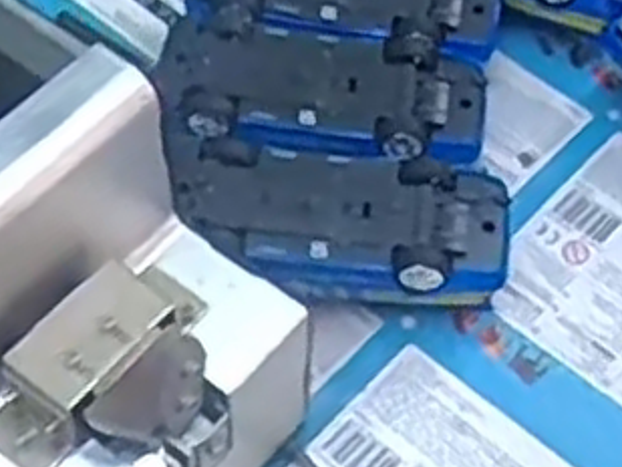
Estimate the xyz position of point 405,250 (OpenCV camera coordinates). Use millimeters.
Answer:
(34, 6, 453)

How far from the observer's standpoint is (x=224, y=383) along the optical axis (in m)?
0.37

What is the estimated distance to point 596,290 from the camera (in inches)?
19.32

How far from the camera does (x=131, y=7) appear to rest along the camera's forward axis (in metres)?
0.57

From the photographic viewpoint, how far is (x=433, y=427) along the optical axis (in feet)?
1.49

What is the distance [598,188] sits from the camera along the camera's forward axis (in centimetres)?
51.8

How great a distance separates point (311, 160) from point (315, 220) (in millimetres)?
29

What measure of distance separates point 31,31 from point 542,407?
0.744ft

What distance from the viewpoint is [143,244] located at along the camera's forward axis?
1.314 feet

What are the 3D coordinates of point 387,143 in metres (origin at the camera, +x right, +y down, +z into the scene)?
(0.030, -0.035, 0.486)

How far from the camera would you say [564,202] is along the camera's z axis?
0.51 meters

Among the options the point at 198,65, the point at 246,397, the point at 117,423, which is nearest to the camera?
the point at 117,423

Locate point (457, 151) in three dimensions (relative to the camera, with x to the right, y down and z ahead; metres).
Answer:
(0.057, -0.032, 0.484)

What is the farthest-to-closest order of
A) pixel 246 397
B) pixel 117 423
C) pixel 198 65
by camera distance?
pixel 198 65, pixel 246 397, pixel 117 423

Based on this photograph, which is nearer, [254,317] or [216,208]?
[254,317]

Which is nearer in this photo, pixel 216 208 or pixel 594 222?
pixel 216 208

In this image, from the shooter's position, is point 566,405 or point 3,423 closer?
point 3,423

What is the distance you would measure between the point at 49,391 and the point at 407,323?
0.17m

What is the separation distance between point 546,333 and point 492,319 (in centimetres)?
2.2

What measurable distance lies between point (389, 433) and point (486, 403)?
1.51 inches

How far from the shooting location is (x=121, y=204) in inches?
15.58

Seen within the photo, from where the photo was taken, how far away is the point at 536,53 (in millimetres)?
566

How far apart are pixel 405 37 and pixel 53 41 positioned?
18.2 centimetres
